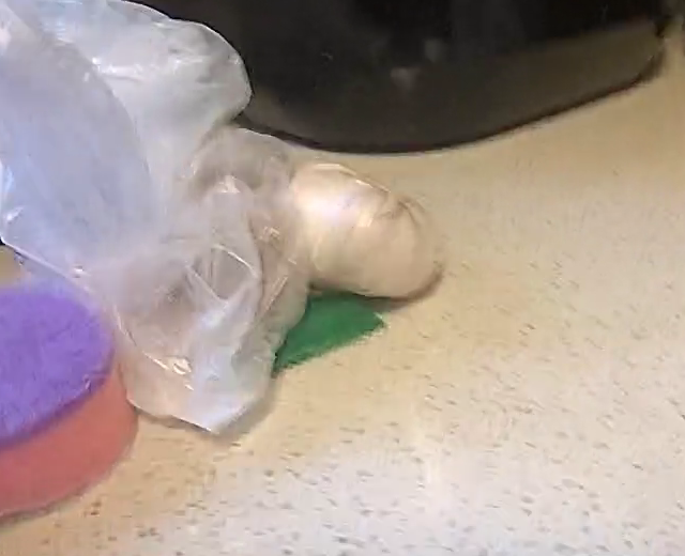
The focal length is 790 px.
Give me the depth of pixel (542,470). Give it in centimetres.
~18.7cm
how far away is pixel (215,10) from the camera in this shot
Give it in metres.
~0.343m
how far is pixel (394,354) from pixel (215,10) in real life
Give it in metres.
~0.197m
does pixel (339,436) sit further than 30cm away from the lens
No
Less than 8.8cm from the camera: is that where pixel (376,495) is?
No
